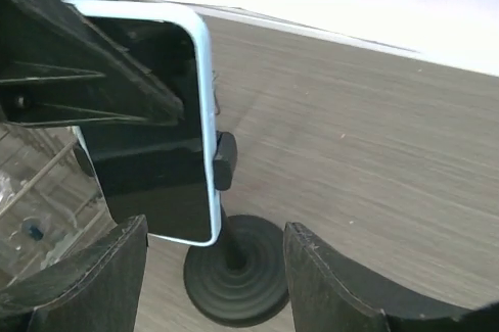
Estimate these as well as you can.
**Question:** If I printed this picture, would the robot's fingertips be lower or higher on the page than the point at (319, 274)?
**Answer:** higher

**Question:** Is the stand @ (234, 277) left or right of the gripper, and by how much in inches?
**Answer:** right: 0.6 in

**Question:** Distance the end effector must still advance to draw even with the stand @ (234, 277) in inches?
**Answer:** 3.6 in

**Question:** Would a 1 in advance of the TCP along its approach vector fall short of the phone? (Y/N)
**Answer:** Y

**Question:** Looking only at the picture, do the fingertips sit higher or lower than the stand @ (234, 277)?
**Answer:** higher

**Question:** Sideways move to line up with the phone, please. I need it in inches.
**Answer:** left: 1.4 in

